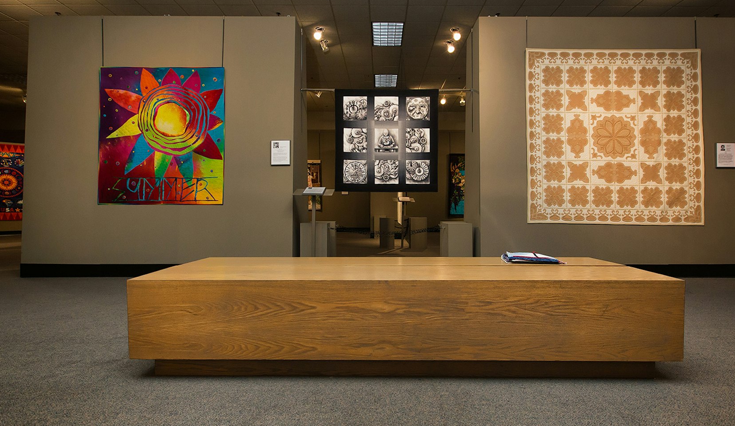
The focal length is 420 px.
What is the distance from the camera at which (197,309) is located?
2.04 m

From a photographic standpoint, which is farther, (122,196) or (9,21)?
(9,21)

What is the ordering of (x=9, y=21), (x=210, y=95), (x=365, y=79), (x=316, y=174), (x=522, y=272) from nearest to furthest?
(x=522, y=272) → (x=210, y=95) → (x=9, y=21) → (x=365, y=79) → (x=316, y=174)

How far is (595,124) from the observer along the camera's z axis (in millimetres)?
5119

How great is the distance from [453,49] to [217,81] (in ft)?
15.1

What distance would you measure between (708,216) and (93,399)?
250 inches

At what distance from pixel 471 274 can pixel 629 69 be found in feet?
15.0

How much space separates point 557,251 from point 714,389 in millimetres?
3218

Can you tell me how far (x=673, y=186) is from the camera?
16.7 ft

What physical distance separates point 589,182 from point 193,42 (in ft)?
17.2

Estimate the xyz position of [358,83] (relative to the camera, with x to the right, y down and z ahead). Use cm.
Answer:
(-21, -325, 1055)

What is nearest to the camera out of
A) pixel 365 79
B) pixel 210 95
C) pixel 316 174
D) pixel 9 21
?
pixel 210 95

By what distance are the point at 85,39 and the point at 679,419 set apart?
681 cm

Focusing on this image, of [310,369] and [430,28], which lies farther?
[430,28]

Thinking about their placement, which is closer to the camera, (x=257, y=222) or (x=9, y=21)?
(x=257, y=222)

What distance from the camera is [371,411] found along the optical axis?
5.91 ft

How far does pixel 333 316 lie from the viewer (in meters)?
2.03

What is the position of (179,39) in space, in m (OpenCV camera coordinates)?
(-2.37, -2.19, 5.34)

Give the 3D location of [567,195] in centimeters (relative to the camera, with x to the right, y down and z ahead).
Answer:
(246, -22, 513)

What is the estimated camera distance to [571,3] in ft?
20.6

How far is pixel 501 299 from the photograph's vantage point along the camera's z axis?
201cm

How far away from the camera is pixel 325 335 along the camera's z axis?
204 centimetres

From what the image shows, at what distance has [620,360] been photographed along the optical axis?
1994 millimetres
